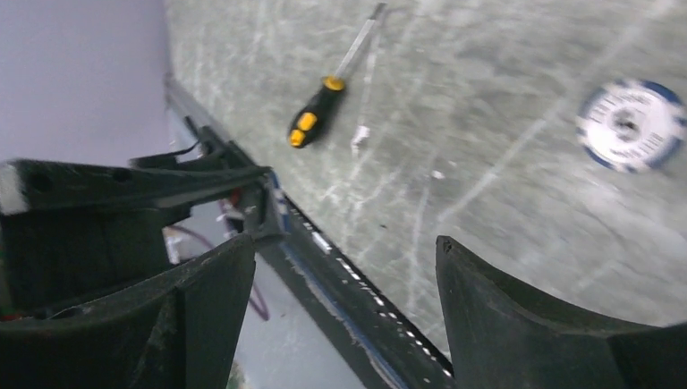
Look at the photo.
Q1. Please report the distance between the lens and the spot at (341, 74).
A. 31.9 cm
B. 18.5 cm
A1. A.

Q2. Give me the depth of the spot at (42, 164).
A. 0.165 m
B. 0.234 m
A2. A.

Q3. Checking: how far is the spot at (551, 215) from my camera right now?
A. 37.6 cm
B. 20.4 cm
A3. B.

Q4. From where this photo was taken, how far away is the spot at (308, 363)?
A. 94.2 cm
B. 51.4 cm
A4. B.

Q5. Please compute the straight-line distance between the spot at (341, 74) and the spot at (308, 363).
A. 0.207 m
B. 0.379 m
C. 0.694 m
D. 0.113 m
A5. B.

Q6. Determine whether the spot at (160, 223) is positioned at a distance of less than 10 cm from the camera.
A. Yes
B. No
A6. B.

